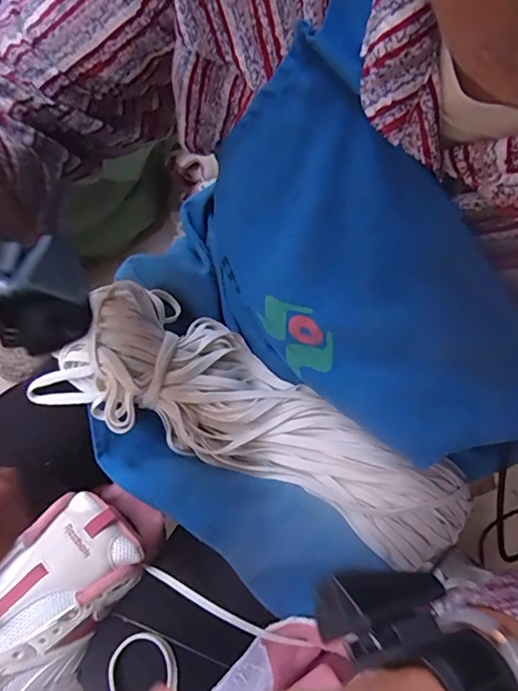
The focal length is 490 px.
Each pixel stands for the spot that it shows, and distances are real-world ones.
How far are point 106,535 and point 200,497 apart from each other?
2.98 inches

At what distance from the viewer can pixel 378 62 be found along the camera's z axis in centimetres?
19.0

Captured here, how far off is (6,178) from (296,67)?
149 millimetres

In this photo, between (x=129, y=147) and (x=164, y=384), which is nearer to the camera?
(x=129, y=147)

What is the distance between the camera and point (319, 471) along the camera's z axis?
377 mm

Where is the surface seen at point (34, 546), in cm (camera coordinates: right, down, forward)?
(-15.7, 14.1, 33.8)

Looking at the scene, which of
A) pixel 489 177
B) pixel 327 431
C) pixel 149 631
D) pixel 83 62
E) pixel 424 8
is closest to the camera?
pixel 424 8

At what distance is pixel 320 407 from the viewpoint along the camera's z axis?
1.282ft

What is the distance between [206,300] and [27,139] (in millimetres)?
200

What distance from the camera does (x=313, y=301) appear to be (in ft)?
1.021

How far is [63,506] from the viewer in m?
0.361

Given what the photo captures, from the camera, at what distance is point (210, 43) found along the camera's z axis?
0.250 meters

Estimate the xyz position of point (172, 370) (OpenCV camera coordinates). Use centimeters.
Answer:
(-6.7, 2.0, 38.1)

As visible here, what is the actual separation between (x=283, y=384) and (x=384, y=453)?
0.100m

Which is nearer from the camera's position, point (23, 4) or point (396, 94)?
point (396, 94)

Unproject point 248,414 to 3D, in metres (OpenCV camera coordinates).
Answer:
(-0.008, 0.054, 0.377)

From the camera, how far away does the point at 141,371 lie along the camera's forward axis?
1.236 feet

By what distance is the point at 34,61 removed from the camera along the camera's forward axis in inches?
10.78

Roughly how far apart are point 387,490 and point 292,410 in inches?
3.84

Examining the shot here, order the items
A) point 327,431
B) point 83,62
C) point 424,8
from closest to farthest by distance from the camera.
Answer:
point 424,8 < point 83,62 < point 327,431

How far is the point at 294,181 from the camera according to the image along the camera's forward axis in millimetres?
268

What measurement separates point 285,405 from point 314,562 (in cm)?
12.2

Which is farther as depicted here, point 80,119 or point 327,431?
point 327,431
